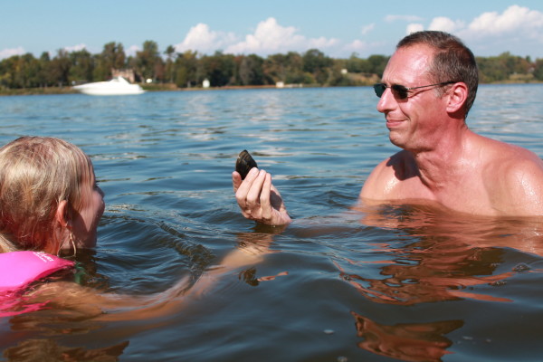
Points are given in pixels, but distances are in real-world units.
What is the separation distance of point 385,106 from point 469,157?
0.78m

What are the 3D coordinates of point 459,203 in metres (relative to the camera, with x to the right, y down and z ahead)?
(1.54, 0.18, 4.27)

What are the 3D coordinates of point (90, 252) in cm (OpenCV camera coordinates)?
(-124, 49, 359)

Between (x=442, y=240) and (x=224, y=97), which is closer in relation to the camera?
(x=442, y=240)

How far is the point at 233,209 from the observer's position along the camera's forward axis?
16.6 feet

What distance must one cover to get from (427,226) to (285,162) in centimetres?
470

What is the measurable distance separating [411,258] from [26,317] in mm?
2200

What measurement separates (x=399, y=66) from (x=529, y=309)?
7.21ft

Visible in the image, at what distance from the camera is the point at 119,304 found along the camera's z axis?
2.71 meters

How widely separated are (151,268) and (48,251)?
2.40 ft

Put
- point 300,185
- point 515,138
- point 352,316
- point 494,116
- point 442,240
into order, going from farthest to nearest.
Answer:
point 494,116 > point 515,138 > point 300,185 > point 442,240 > point 352,316

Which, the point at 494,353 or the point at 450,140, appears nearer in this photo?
the point at 494,353

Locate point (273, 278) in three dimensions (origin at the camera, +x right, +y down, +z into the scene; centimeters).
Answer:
(1, 56, 300)

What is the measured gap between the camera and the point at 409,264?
3152 millimetres

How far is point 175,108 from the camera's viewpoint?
91.5 feet

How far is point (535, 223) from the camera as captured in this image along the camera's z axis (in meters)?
3.79

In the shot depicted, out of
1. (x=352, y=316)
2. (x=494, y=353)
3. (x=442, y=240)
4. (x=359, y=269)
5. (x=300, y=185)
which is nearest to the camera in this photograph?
(x=494, y=353)

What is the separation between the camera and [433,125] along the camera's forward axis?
4.05m

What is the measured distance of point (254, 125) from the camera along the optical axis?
15766mm

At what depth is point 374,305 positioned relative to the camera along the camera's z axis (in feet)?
8.25

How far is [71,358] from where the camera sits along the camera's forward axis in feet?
6.95

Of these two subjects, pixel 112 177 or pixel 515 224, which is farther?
pixel 112 177

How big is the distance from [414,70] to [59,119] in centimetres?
1748
